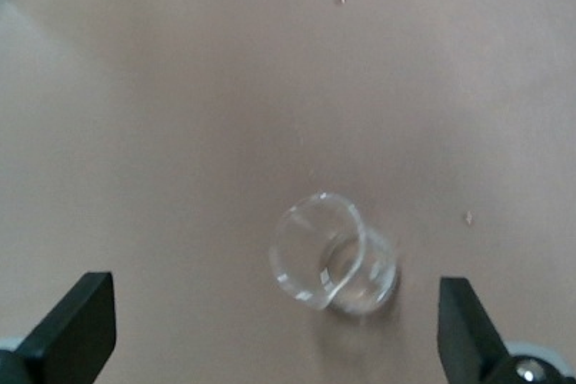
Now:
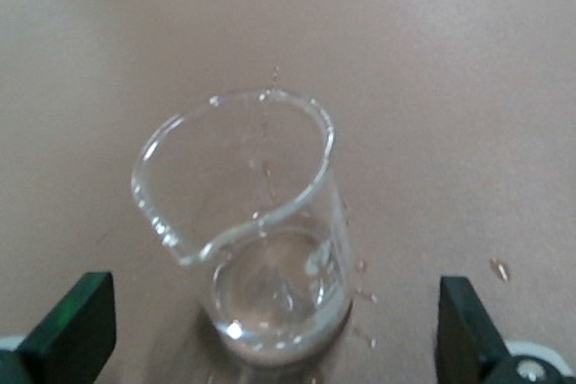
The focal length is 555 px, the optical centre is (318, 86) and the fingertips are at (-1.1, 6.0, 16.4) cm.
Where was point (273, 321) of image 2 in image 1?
[364, 291]
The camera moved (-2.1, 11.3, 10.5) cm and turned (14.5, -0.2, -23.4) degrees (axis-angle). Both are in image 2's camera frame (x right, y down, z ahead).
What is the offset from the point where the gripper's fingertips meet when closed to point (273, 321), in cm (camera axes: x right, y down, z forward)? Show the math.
In image 1: (364, 291)
Lens distortion: small
Corrected for the turn = (364, 291) rotated by (-14.5, 0.2, 23.4) degrees = (244, 469)
Parallax in y = 469 - 321 = 148 px
Pixels from centre = 469 - 86 = 383 px
Depth = (focal length * move down - pixels from centre * move ahead) / parallax = (555 * 11.3 - 383 * 10.5) / 148 = (6271.5 - 4021.5) / 148 = 2250 / 148 = 15.2 cm
Right of the camera = (x - centre x) * depth / focal length = (273 - 318) * 15.2 / 555 = -1.2 cm
Down from the camera = (y - centre y) * depth / focal length = (321 - 86) * 15.2 / 555 = 6.4 cm
From the fingertips = (right, down, depth) - fingertips = (-1.2, 6.4, 15.2) - (-1.1, 6.0, 16.4) = (-0.1, 0.4, -1.2) cm
Between the fingers? yes
